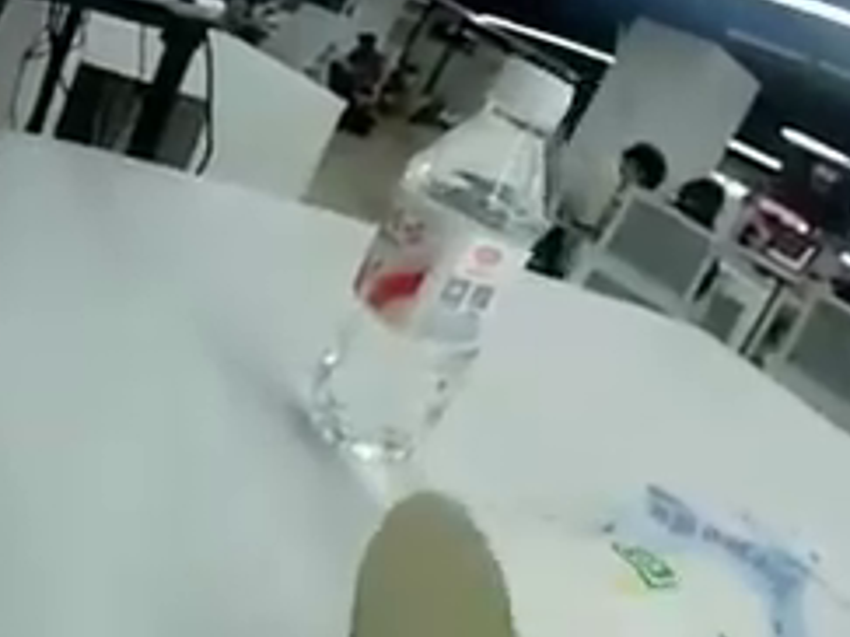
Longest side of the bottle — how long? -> 7.1 in end to end.
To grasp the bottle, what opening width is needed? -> Something like 2.1 in.
